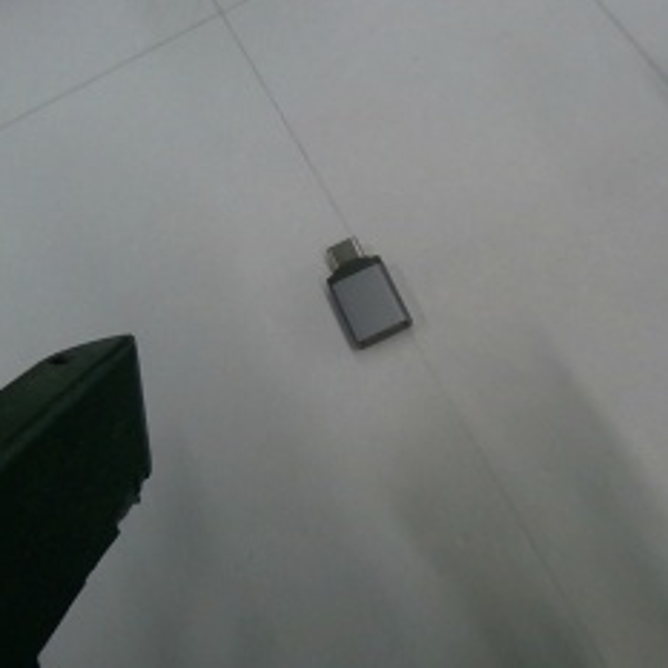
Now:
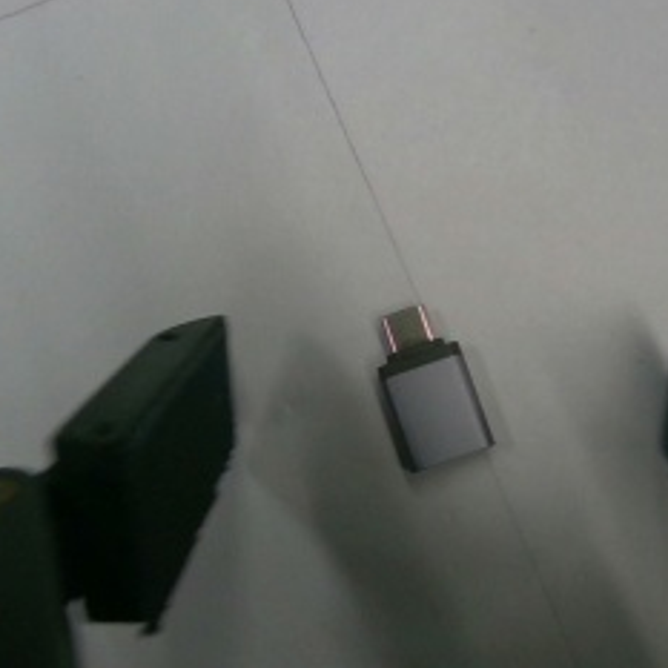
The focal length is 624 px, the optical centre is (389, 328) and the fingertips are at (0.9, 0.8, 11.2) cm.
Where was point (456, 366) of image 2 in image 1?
[379, 270]
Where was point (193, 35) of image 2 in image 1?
[187, 92]
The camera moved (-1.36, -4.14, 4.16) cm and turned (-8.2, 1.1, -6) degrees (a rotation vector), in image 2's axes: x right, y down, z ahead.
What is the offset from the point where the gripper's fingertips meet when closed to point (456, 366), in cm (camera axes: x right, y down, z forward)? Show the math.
In image 1: (379, 270)
Lens distortion: small
With the camera's turn undone = (379, 270) rotated by (8.2, -1.1, 6) degrees = (378, 177)
Parallax in y = 177 - 366 = -189 px
Pixels from centre = 177 - 328 = -151 px
Depth = (focal length * move down - pixels from centre * move ahead) / parallax = (624 * (-4.14) - (-151) * 4.16) / (-189) = (-2583.36 - (-628.16)) / (-189) = -1955.2 / (-189) = 10.3 cm
Right of the camera = (x - centre x) * depth / focal length = (456 - 389) * 10.3 / 624 = 1.1 cm
Down from the camera = (y - centre y) * depth / focal length = (366 - 328) * 10.3 / 624 = 0.6 cm
From the fingertips = (right, down, depth) - fingertips = (1.1, 0.6, 10.3) - (0.9, 0.8, 11.2) = (0.2, -0.2, -0.9) cm
Is that point where the fingertips would close? yes
